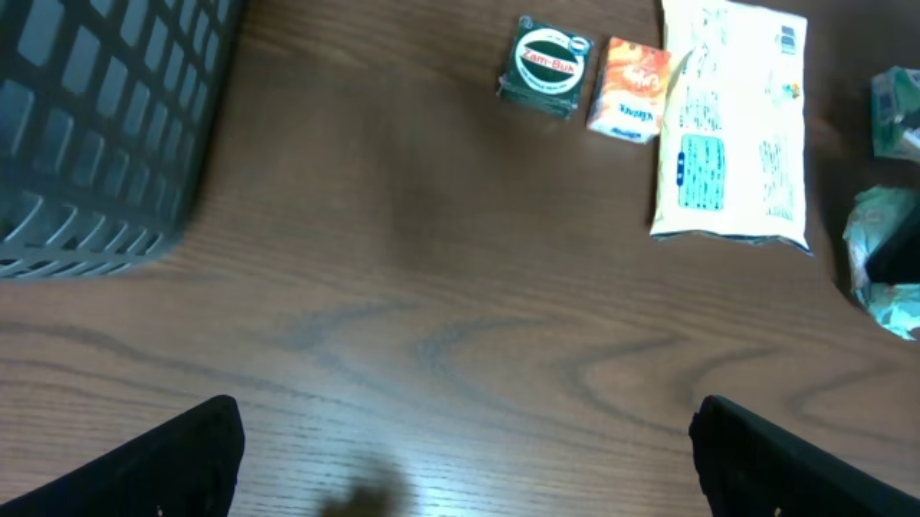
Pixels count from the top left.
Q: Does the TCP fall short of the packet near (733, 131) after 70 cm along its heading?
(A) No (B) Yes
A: A
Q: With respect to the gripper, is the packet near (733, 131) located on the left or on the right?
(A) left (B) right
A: B
